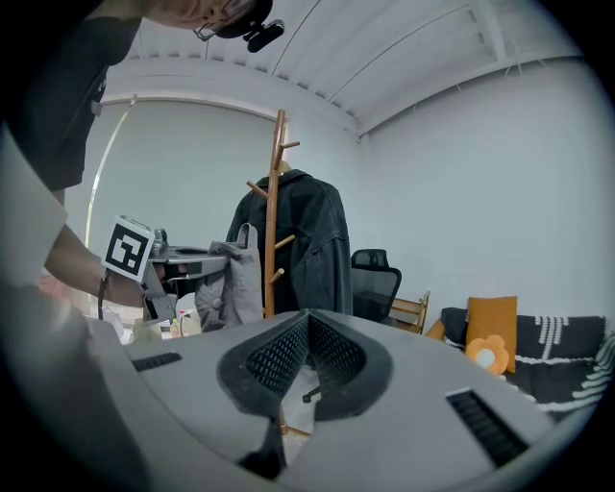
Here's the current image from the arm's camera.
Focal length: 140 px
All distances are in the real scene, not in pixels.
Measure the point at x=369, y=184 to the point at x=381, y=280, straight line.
50.7 inches
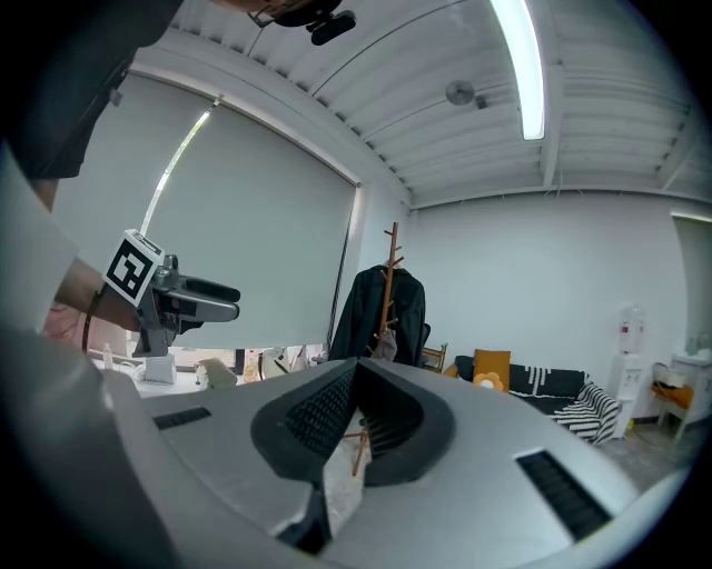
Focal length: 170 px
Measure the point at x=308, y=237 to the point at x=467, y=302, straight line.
82.7 inches
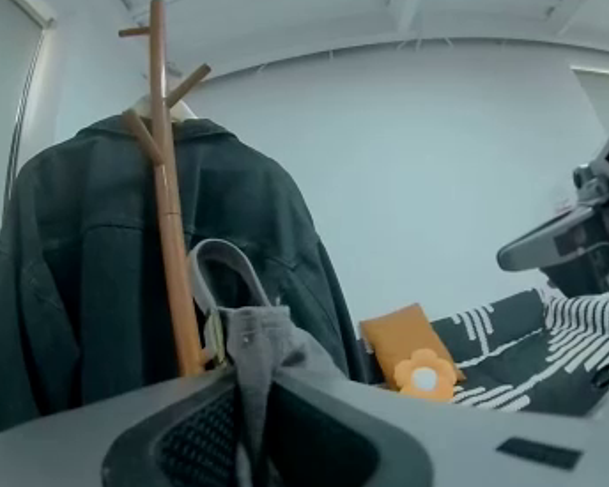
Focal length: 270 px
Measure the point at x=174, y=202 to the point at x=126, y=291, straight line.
5.5 inches
